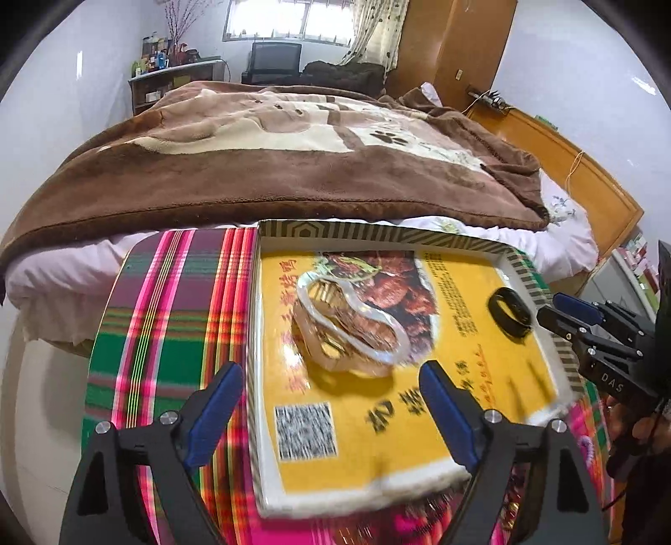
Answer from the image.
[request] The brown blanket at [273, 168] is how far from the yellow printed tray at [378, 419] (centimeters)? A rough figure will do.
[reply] It's about 45cm.
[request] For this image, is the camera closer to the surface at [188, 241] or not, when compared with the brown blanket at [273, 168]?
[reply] Yep
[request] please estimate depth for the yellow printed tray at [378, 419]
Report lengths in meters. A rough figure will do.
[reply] Estimated at 0.16m.
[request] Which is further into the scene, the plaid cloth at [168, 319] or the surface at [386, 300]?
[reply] The surface at [386, 300] is further away.
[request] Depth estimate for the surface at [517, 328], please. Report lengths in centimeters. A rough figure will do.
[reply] 23cm from the camera.
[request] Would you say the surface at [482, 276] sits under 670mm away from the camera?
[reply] Yep
